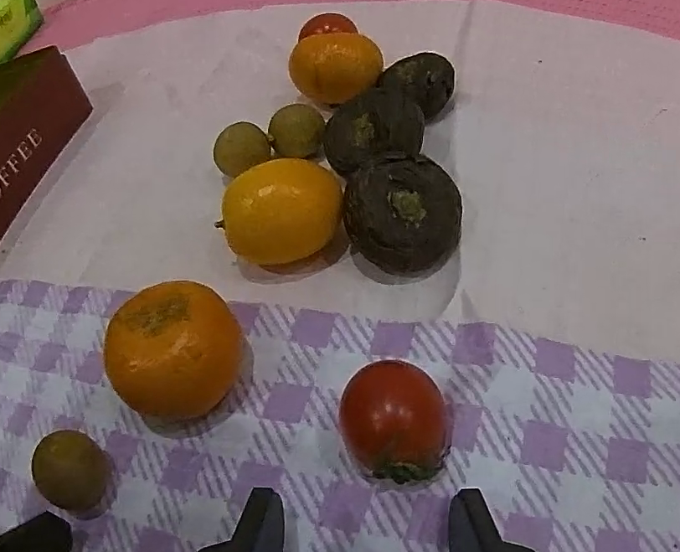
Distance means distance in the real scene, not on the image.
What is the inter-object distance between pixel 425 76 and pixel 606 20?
0.559ft

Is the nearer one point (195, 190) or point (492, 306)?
point (492, 306)

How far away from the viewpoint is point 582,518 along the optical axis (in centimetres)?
11.3

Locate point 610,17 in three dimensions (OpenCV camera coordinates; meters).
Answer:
(0.169, -0.178, 0.273)

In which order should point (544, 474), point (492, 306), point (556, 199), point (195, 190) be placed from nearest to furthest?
1. point (544, 474)
2. point (492, 306)
3. point (556, 199)
4. point (195, 190)

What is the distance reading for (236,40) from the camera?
30.5cm

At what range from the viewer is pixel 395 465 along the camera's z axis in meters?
0.118

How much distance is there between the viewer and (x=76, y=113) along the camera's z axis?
10.95 inches

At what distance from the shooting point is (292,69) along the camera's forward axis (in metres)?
0.224

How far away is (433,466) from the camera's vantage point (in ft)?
0.398

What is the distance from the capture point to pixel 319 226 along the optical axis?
0.166 metres

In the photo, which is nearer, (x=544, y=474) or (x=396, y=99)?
(x=544, y=474)

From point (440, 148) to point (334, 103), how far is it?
0.176 ft

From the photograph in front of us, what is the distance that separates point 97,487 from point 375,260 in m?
0.112

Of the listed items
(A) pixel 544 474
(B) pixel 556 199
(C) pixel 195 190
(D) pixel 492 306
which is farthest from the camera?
(C) pixel 195 190

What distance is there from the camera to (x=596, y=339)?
144 mm

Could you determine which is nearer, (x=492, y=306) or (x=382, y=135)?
(x=492, y=306)

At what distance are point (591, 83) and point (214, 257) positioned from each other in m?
0.198

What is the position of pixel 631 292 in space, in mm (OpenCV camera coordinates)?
(96, 2, 152)

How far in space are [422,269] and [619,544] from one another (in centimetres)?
10.4

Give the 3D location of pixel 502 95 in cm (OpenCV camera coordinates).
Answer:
(7.4, -8.7, 22.4)

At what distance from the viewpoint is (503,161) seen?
19.6 cm

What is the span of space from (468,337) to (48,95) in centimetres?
26.3
